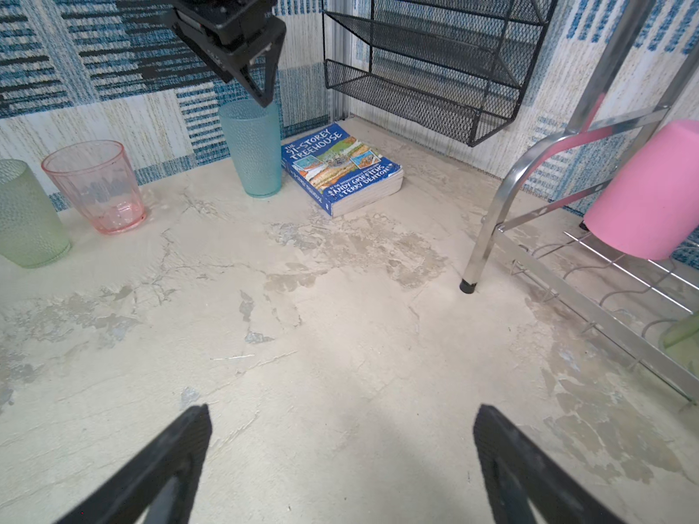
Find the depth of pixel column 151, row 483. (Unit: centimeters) 6.7 cm
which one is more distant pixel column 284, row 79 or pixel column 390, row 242 pixel column 284, row 79
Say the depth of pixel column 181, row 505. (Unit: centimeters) 8.1 cm
